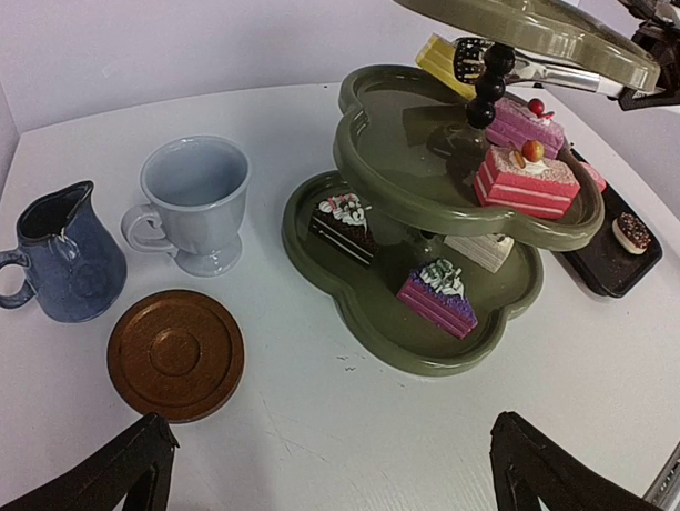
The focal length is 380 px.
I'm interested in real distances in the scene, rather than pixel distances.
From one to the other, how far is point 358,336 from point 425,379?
2.63 inches

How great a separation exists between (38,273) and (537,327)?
454 millimetres

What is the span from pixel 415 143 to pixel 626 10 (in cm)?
81.2

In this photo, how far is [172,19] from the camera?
40.9cm

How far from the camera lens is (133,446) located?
0.237 feet

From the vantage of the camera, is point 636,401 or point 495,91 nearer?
point 495,91

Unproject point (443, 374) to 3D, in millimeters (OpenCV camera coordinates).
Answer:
(86, 100, 296)

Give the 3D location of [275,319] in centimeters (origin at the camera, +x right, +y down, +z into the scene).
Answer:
(-5.3, 5.3, 30.7)

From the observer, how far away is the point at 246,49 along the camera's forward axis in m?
0.498

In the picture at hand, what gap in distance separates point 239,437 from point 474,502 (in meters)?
0.185

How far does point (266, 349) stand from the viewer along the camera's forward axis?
29.0 cm

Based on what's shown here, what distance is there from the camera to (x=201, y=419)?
244 millimetres

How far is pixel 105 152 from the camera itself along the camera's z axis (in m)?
0.395

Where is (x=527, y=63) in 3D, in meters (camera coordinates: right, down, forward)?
(0.161, -0.162, 0.266)

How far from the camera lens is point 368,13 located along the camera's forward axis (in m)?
0.528

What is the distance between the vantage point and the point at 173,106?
47.4 cm

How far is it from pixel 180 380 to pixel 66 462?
116mm

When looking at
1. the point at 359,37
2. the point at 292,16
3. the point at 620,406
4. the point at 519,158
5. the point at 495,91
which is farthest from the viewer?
the point at 359,37

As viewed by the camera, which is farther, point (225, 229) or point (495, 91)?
point (225, 229)

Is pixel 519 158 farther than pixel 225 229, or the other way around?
pixel 225 229

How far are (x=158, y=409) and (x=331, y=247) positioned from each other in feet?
0.690

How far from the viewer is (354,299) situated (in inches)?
12.52

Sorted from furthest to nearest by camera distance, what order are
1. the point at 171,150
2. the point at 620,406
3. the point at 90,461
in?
the point at 620,406
the point at 171,150
the point at 90,461
